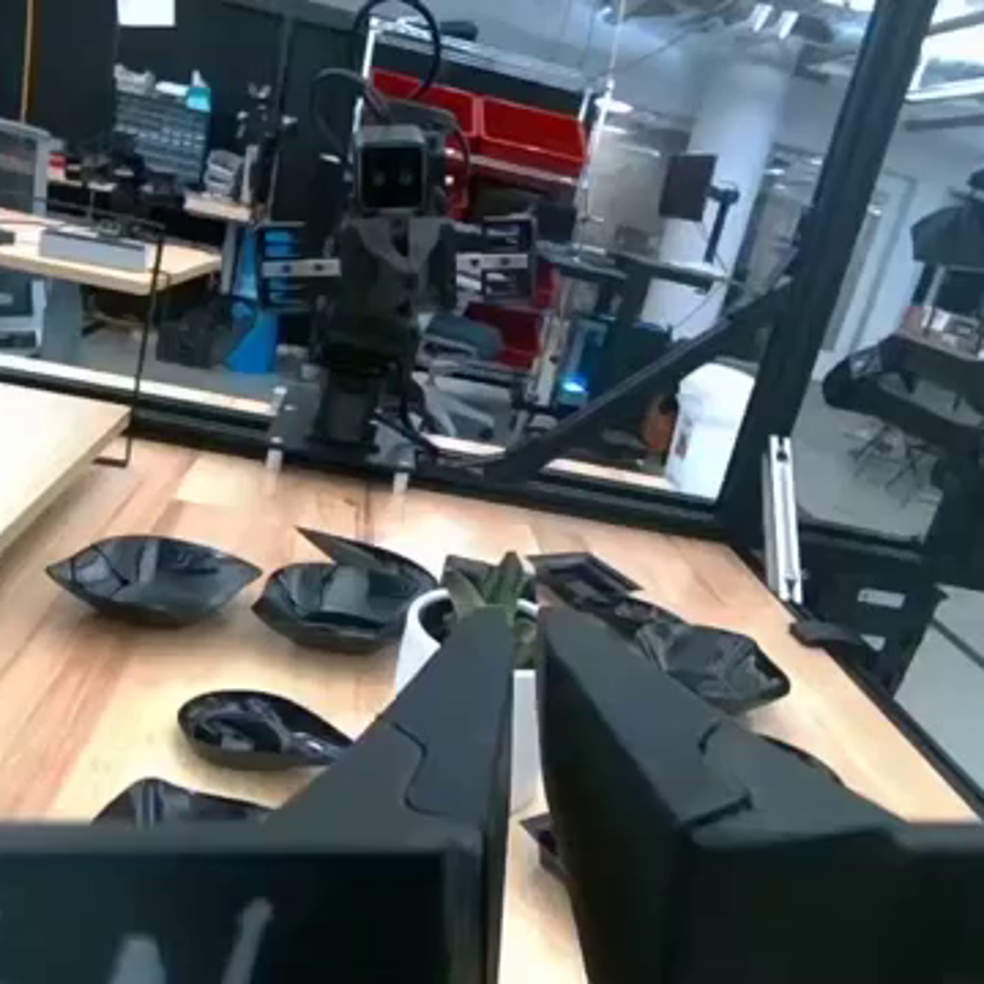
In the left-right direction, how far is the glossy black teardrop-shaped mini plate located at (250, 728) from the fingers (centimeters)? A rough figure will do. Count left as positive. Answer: 10
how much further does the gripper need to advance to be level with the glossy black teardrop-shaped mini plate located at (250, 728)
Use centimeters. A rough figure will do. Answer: 23
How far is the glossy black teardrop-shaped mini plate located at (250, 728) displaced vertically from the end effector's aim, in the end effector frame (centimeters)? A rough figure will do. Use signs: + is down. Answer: 17
